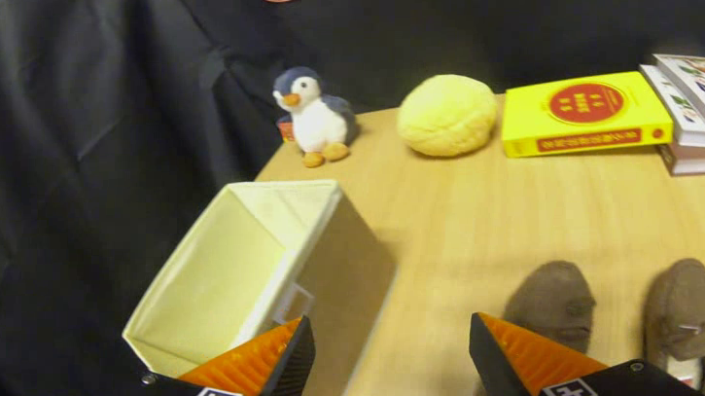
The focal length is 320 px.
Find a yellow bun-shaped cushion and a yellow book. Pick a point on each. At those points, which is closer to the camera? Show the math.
Yellow bun-shaped cushion: pixel (445, 117), depth ≈ 47.2 cm
Yellow book: pixel (597, 112), depth ≈ 40.1 cm
Comparison: 40.1 < 47.2
Closer: yellow book
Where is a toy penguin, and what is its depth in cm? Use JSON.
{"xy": [325, 122], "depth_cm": 61.7}
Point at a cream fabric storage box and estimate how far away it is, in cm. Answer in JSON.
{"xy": [303, 270], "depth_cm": 24.3}
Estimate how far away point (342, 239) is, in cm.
29.3
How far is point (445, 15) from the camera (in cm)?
59.4
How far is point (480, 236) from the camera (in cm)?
39.5
